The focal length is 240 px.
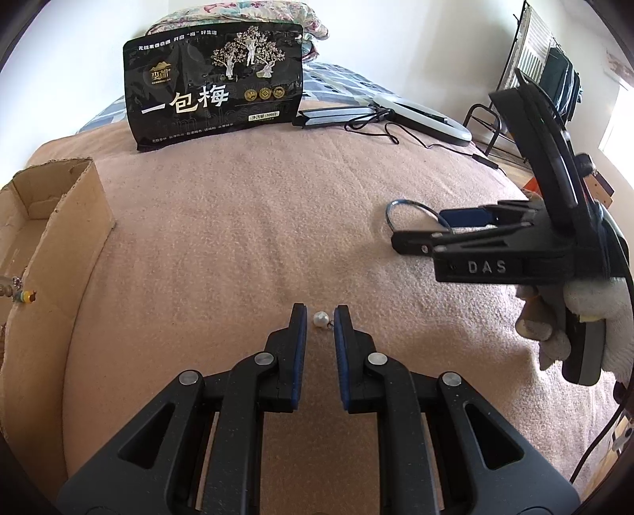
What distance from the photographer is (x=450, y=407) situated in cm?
5.1

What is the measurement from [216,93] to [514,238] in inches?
12.84

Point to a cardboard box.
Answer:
(60, 206)

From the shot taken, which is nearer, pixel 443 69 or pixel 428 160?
pixel 428 160

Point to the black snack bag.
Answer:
(216, 85)

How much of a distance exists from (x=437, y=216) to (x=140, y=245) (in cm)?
26.1

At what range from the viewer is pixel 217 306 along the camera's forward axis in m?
0.130

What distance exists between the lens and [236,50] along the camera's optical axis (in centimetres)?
20.9

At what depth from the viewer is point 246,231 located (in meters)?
0.170

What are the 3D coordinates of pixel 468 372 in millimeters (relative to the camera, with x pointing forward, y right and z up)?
(121, 98, -80)

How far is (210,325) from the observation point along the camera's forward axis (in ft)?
0.398

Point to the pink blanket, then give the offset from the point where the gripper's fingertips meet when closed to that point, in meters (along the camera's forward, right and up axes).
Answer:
[246,222], offset (0.046, -0.053, 0.055)

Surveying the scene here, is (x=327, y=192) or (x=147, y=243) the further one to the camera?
(x=327, y=192)

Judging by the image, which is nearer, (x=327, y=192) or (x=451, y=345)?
(x=451, y=345)

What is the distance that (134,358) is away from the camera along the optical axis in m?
0.097

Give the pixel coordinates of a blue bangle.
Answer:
(416, 216)

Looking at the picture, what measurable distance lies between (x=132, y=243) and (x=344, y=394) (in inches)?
6.86

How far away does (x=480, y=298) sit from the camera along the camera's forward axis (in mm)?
163

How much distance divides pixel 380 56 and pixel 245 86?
150.1 centimetres

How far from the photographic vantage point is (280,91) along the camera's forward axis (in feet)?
0.902

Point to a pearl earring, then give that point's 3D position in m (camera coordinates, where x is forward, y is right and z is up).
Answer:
(320, 319), at (0.133, 0.002, -0.039)

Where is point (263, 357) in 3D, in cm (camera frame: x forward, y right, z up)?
(7.8, -1.9, -3.7)
